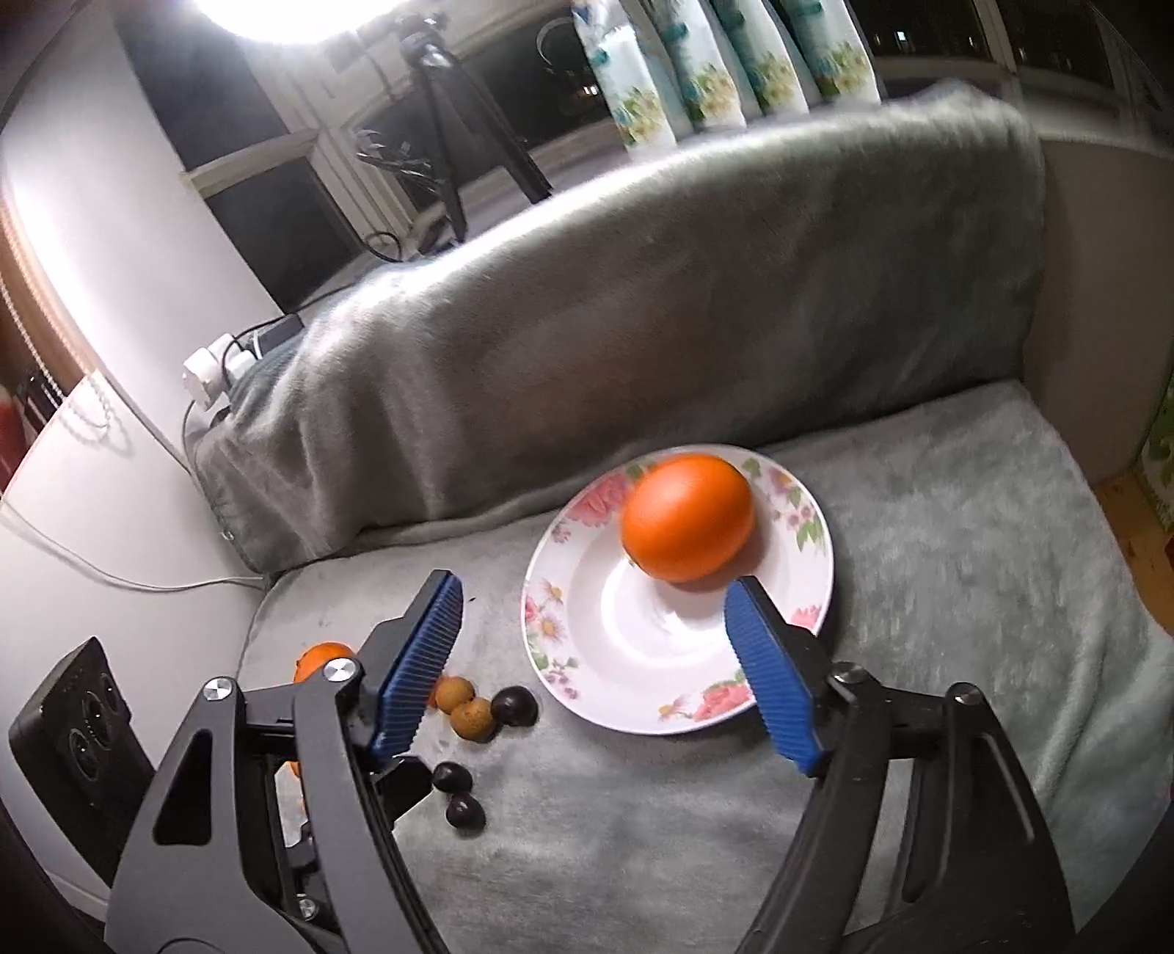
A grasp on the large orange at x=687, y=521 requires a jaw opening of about 7.0cm.
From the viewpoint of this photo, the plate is 23.6cm away.
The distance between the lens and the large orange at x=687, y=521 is 21.3cm.
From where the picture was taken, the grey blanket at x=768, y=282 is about 21.4cm away.
